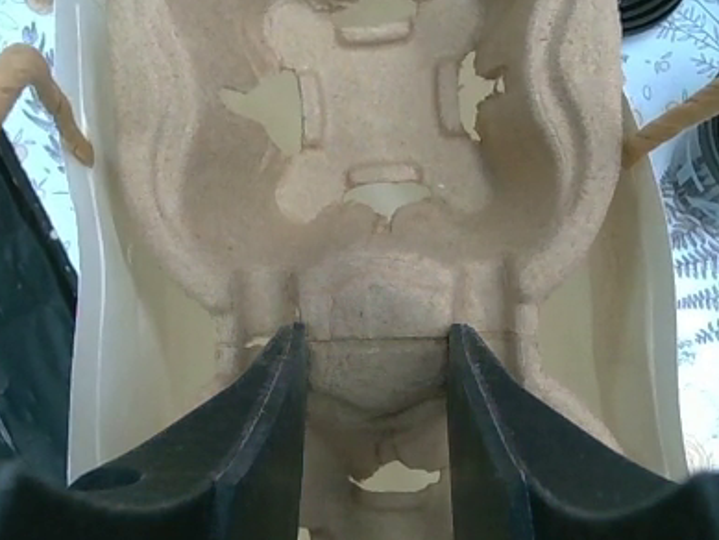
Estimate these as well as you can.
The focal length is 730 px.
Q: Could you check which is nearer to the camera, the spot at pixel (629, 326) or the spot at pixel (60, 282)?
A: spot at pixel (629, 326)
Q: What's the camera's distance to the spot at pixel (331, 333)? Report lengths in mm. Roughly is fine. Just the number.
A: 149
Q: What distance separates the spot at pixel (172, 26) from the camera? Report lengths in mm. Roughly is fine. Just the number.
A: 155
Q: For my depth test, please say which of the spot at pixel (10, 265) and the spot at pixel (536, 426) is the farther object.
A: spot at pixel (10, 265)
Q: is the camera less than 1000mm away from the spot at pixel (705, 73)
A: Yes.
Q: Give an estimate of the distance between the spot at pixel (629, 326) and the spot at pixel (172, 26). Report lengths in mm. Roughly is fine. Just the number.
A: 115
